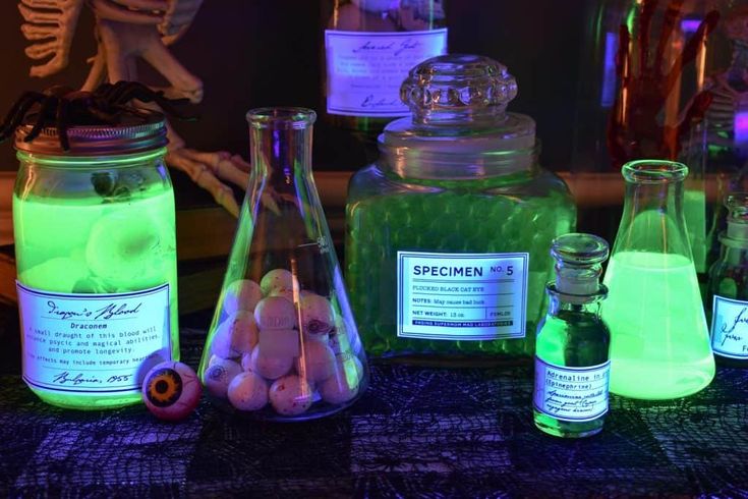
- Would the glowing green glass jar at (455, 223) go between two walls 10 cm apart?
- No
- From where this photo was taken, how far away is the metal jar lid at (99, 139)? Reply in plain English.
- From the look of it, the metal jar lid at (99, 139) is 88.3 cm from the camera.
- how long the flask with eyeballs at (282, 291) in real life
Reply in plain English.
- Lengthwise, the flask with eyeballs at (282, 291) comes in at around 18.9 cm.
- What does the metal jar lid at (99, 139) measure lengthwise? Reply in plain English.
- Along its longest axis, the metal jar lid at (99, 139) measures 8.8 cm.
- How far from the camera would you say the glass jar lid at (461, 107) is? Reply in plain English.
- The glass jar lid at (461, 107) sits 96.3 cm from the camera.
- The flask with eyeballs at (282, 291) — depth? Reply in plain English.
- Along the camera's viewing axis, the flask with eyeballs at (282, 291) is 91.3 cm out.
